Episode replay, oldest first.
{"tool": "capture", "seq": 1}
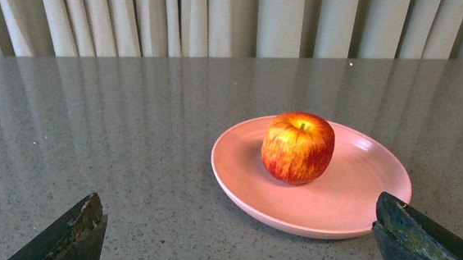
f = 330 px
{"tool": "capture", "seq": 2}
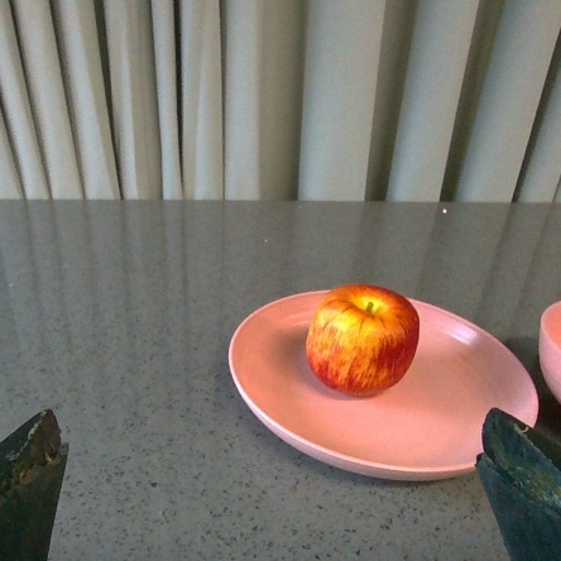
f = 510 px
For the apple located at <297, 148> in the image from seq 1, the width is 6.5 cm.
